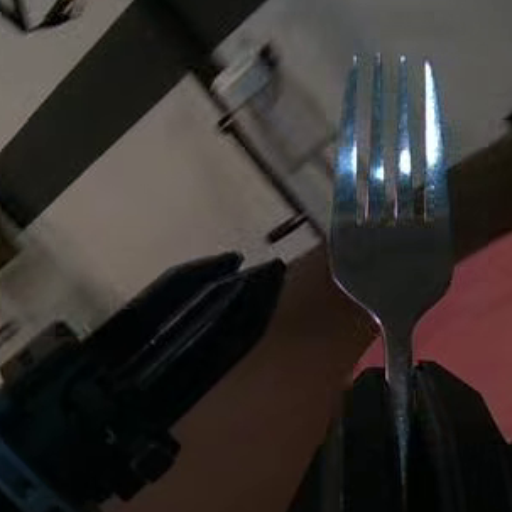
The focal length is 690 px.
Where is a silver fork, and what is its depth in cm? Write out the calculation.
Location: (391, 257)
Endpoints: (333, 272), (451, 265)
Size in the image = √((451 - 333)² + (272 - 265)²) = 118 px
Physical size ≈ 2.1 cm
Depth = focal length · physical size / size in the image = 690 · 2.1 / 118 = 12.3 cm
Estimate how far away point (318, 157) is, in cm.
64.9
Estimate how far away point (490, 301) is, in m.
0.441
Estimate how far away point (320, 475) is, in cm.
8.0
